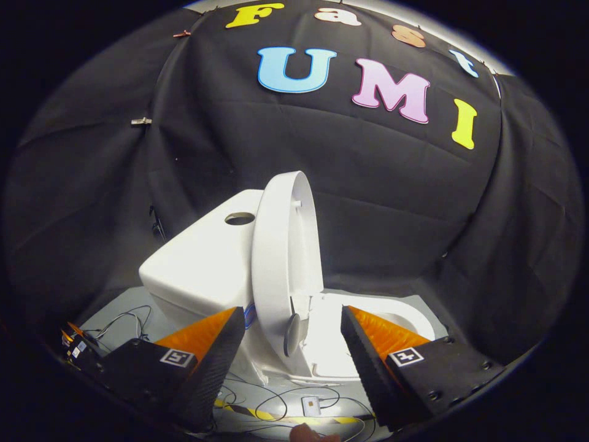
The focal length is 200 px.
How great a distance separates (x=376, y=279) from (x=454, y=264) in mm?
541

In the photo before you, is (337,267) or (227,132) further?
(337,267)

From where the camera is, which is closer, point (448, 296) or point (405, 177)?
point (405, 177)

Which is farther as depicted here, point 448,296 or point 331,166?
point 448,296

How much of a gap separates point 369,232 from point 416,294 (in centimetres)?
70.9

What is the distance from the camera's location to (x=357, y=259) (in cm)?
102.3

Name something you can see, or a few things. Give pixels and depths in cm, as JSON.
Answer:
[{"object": "tank", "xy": [205, 258], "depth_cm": 21.0}]

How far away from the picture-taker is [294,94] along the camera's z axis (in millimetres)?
657

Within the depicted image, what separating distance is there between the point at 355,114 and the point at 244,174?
1.808ft

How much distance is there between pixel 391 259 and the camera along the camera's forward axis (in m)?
1.012

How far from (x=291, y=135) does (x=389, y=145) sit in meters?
0.413

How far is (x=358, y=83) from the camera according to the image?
0.613 m

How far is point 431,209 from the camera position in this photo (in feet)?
2.753

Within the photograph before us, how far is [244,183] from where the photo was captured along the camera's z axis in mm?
856

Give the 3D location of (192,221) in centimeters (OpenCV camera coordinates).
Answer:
(-54.4, 0.1, 97.6)

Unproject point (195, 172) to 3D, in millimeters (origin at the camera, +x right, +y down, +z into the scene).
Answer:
(-465, -268, 842)

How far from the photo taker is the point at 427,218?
86.5 centimetres

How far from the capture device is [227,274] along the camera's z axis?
0.190m
